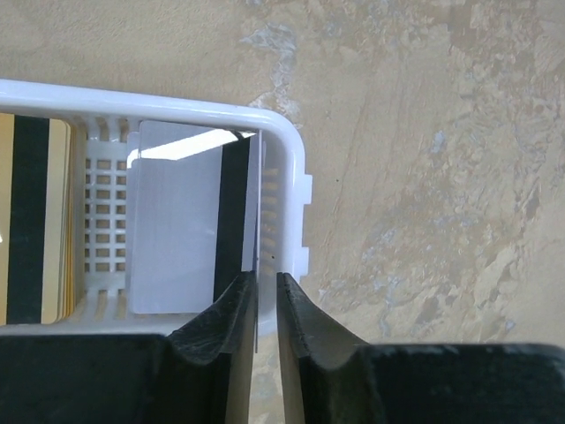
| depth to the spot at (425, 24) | 9.8 inches |
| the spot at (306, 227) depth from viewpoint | 9.0 inches |
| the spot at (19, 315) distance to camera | 6.0 inches |
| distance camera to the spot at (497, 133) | 10.7 inches |
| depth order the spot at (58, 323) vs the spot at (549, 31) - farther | The spot at (549, 31) |
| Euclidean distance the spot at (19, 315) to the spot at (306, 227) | 5.8 inches |
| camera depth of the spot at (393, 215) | 9.8 inches |
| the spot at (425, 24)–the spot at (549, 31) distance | 4.2 inches |
